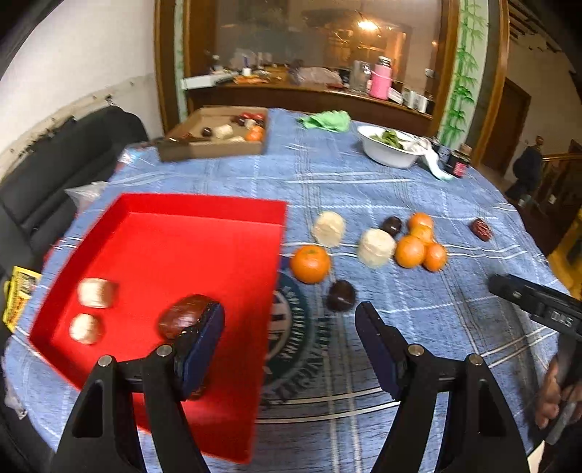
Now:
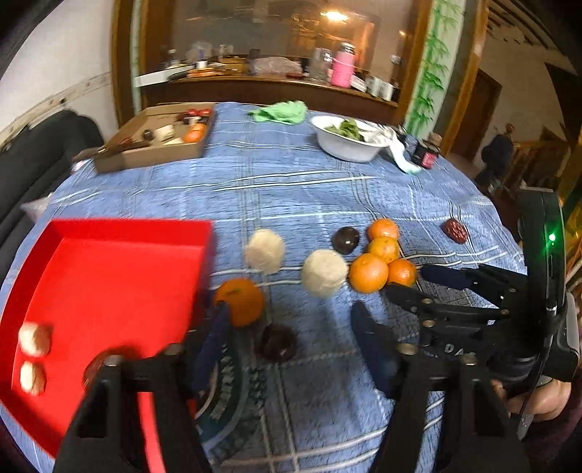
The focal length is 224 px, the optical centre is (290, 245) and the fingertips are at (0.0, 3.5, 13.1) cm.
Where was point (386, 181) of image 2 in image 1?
[423, 184]
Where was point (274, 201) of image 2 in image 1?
[332, 194]
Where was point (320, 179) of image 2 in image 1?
[368, 180]
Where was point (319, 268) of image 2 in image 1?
[374, 240]
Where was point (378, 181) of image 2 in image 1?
[416, 183]
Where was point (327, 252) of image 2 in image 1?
[379, 231]
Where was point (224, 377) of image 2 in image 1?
[295, 324]
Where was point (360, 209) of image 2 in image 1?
[401, 205]
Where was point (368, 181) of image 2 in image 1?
[407, 183]
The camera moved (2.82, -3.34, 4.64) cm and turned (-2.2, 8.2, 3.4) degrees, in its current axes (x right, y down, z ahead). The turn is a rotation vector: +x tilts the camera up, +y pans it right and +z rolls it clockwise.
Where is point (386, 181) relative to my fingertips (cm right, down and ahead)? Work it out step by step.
Same point in image 1: (423, 184)
Lens distortion: too large to triangulate
Depth by eye ≈ 29.5 cm
Right of the camera ≈ 13.9 cm
Down from the camera ≈ -9.4 cm
Offset = (right, down, depth) - fingertips = (13.9, -9.4, 29.5) - (0.0, 3.5, 13.1) = (13.9, -12.9, 16.4) cm
If I closed now, would that point be between the fingertips? no
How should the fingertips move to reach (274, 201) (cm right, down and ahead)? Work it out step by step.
Same point in image 1: (332, 194)
Lens distortion: too large to triangulate
Depth by eye ≈ 24.9 cm
Right of the camera ≈ -1.9 cm
Down from the camera ≈ -5.0 cm
Offset = (right, down, depth) - fingertips = (-1.9, -5.0, 24.9) - (0.0, 3.5, 13.1) = (-1.9, -8.5, 11.8) cm
If I closed now, would that point be between the fingertips? no
